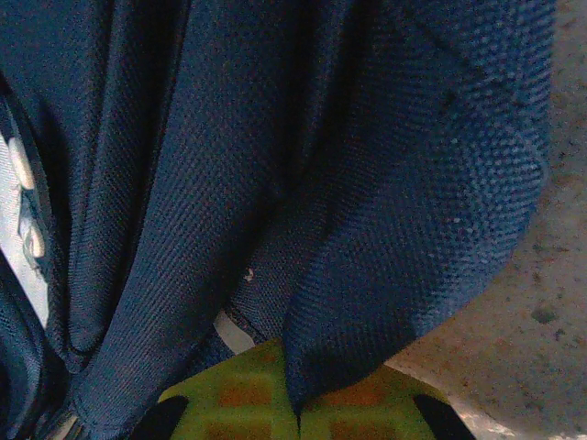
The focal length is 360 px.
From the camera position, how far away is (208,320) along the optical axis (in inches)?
3.99

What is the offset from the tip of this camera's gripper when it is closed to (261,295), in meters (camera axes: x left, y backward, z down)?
(0.010, -0.002, -0.016)

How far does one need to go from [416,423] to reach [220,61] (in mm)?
68

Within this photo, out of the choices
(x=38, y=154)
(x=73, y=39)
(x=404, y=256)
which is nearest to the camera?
(x=404, y=256)

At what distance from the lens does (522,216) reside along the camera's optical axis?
0.056 m

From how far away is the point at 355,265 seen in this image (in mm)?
66

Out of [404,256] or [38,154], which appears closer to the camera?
[404,256]

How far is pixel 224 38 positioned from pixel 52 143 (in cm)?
7.0

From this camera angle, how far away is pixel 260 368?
0.073 metres

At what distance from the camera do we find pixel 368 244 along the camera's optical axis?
2.55 inches

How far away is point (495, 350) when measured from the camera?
76 mm

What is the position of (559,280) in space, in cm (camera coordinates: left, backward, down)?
(-4.9, -6.6, 1.0)

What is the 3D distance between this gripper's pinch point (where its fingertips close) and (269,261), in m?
0.026

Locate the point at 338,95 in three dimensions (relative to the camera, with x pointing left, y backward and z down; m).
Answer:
(-0.008, -0.068, -0.024)

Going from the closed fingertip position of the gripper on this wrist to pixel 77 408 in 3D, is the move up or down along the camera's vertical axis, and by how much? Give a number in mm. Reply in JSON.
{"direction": "down", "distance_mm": 34}

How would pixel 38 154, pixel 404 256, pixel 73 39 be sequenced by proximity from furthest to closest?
pixel 38 154, pixel 73 39, pixel 404 256

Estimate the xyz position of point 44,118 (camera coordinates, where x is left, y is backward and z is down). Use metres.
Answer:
(0.071, -0.101, -0.030)

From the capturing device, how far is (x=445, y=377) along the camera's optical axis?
0.278ft

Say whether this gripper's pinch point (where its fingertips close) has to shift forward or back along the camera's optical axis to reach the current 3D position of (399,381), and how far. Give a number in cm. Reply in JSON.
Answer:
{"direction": "back", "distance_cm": 2.5}

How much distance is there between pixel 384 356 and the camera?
6.6 cm

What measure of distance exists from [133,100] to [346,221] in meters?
0.053

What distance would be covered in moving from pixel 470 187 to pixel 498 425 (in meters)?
0.059

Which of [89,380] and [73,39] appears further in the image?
[89,380]

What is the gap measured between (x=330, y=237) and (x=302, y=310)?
1.6cm

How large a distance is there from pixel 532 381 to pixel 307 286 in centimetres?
5.0

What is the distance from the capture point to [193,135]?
0.070 m
